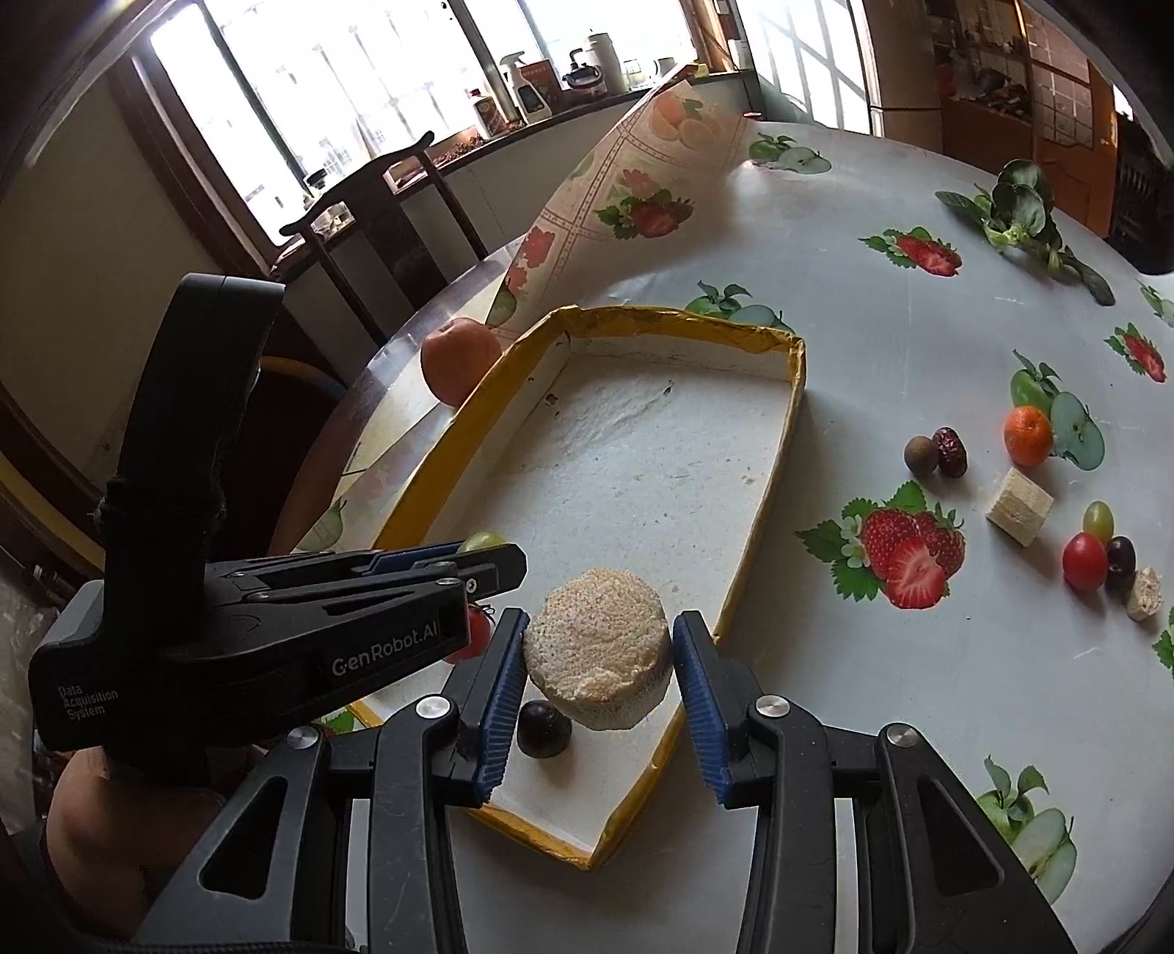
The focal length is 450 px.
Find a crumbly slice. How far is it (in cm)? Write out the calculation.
Pixel: (596, 647)
Endpoints: (544, 604), (665, 691)
Apparent size = √((665 − 544)² + (691 − 604)²) = 149 px
Actual size ≈ 3.8 cm
Depth = focal length × actual size / apparent size = 450 × 3.8 / 149 = 11.5 cm
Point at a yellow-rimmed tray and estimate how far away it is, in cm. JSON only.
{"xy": [625, 439], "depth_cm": 28.1}
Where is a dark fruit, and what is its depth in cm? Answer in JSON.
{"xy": [952, 455], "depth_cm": 18.8}
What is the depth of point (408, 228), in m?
0.93
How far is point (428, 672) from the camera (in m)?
0.23
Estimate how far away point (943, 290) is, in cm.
23.9
